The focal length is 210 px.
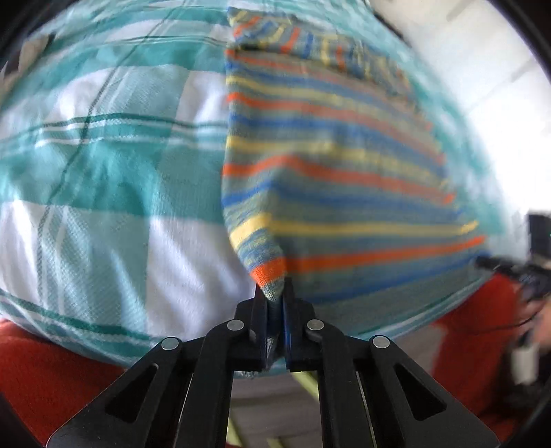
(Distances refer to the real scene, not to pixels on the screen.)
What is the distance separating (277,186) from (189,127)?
89 millimetres

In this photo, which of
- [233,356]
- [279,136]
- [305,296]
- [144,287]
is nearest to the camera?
[233,356]

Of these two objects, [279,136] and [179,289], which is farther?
[279,136]

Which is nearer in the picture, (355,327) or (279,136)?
(355,327)

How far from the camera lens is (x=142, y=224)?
0.12 m

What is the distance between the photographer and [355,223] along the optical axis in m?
0.17

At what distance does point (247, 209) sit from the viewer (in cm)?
13.8

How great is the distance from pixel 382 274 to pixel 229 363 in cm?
14.9

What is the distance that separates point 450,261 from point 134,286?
338 mm

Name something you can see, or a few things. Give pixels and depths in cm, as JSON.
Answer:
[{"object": "striped garment", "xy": [337, 165], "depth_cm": 18.2}]

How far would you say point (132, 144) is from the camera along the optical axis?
13.1 centimetres

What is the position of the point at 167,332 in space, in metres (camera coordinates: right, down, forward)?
(-0.063, 0.062, 0.104)

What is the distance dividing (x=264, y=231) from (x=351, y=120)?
0.17 metres

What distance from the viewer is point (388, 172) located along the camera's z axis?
203 mm

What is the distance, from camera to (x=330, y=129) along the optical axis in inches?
7.56

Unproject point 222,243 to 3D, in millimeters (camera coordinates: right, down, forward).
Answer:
(-32, 10, 131)

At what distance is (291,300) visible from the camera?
3.67 inches

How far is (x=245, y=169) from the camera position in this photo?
6.01 inches
